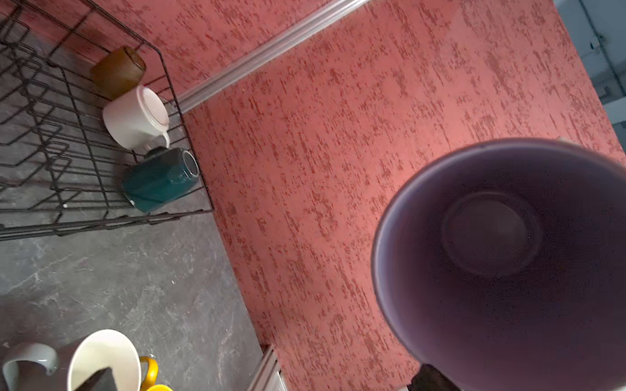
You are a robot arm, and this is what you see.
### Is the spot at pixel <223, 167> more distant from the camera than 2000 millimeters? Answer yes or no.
no

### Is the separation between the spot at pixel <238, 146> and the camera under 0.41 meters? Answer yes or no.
no

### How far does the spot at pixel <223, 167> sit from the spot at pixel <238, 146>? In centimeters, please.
7.2

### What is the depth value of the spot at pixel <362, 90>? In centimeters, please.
84.8

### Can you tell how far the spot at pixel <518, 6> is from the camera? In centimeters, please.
81.2

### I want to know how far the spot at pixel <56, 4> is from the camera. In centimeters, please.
43.9

